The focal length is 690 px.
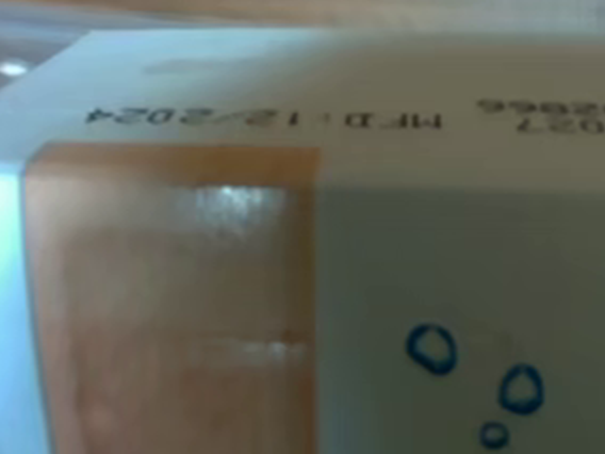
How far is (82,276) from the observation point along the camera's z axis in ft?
0.161

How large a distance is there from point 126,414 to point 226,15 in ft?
0.765

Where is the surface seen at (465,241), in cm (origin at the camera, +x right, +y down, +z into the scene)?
(1.0, 0.1, 4.2)

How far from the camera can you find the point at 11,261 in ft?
0.164

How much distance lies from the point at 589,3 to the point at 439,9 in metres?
0.052

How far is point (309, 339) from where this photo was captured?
0.156 ft

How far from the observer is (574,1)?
22.6 cm

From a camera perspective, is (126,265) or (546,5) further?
(546,5)

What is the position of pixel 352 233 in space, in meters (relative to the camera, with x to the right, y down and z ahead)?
(0.003, 0.000, 0.044)

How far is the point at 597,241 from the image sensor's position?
41 millimetres

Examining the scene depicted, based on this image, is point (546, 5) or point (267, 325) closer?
point (267, 325)

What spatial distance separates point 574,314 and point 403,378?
12 mm

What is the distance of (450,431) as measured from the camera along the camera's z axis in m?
0.049

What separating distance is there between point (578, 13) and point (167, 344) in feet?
0.724

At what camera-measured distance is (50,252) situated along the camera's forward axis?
49 millimetres

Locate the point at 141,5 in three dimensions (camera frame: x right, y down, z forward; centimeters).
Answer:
(-5.9, -8.5, 27.7)

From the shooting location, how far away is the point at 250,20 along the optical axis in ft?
0.868

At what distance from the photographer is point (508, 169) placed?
0.139 ft

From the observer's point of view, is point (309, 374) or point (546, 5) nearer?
point (309, 374)
